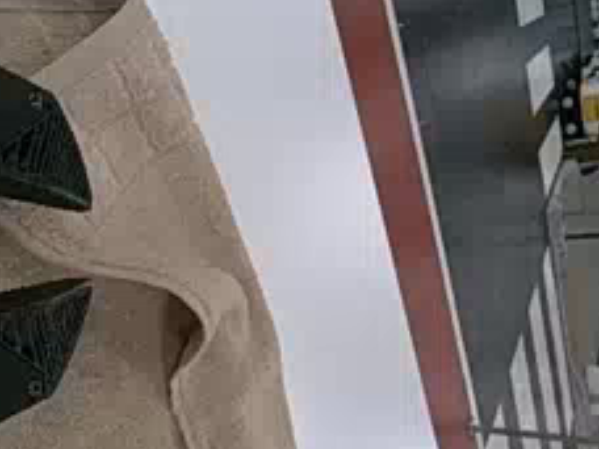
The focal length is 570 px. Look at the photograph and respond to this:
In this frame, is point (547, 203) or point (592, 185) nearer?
point (547, 203)

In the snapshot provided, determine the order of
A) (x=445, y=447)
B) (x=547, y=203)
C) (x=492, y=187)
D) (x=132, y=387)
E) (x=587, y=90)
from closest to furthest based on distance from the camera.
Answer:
(x=132, y=387) → (x=445, y=447) → (x=492, y=187) → (x=547, y=203) → (x=587, y=90)

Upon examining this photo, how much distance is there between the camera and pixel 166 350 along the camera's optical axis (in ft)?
0.96

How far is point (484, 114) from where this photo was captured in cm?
442.8

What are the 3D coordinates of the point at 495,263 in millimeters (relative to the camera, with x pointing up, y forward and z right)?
(-297, 4273, 1459)

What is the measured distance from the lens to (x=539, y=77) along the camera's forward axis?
22.246 feet

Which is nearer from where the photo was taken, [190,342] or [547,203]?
[190,342]

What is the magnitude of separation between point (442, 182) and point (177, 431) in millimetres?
3246

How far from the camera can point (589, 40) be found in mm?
12099

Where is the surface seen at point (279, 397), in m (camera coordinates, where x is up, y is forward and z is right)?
(-0.106, 0.344, -0.012)

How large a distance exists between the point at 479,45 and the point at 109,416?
4.66 meters

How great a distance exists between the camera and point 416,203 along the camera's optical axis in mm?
2969

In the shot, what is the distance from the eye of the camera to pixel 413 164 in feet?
9.74

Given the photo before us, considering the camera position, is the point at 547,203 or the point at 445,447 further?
the point at 547,203

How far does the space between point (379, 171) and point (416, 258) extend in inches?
21.70

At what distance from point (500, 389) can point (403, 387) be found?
3872 mm

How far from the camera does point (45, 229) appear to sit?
24.5 cm

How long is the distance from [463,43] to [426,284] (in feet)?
6.57

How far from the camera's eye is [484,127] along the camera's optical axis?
439.2 cm

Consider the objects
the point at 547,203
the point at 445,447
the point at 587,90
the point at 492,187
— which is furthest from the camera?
the point at 587,90

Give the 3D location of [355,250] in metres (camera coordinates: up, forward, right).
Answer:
(-0.024, 0.516, 0.051)

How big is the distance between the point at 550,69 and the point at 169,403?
8181mm

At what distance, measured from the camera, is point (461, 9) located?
407.5 cm
